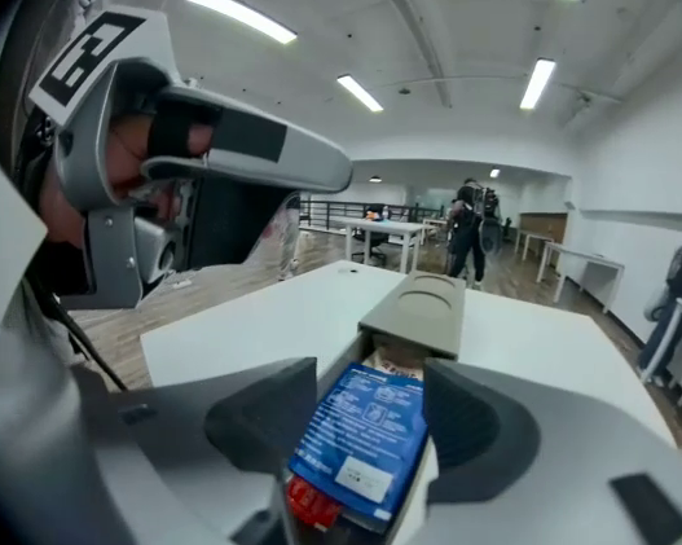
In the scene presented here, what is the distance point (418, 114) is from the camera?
3361 mm

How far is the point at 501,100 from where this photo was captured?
2.12 m

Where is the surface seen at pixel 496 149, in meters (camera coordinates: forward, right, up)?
(2.749, 3.041, 2.480)

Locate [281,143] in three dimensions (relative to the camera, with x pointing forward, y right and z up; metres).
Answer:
(0.081, -0.030, 0.060)

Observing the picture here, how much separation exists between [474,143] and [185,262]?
4.78 metres

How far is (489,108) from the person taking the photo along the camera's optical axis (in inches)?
98.57

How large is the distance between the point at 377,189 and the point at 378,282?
584.7 cm

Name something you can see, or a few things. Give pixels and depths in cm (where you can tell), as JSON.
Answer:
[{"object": "blue packet", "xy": [364, 433], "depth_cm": 13.3}, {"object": "red packet", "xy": [307, 501]}]

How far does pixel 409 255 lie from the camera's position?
367.1 centimetres

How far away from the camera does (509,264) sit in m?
3.29

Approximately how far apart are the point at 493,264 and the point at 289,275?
3.84 m

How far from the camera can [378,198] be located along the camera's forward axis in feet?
18.86

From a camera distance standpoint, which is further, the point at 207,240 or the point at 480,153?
the point at 480,153

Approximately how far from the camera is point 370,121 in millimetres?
3978

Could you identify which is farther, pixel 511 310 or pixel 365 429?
pixel 511 310

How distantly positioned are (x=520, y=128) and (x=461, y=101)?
1339 millimetres

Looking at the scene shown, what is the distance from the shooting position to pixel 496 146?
273.0 cm

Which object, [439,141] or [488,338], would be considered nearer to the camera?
[488,338]
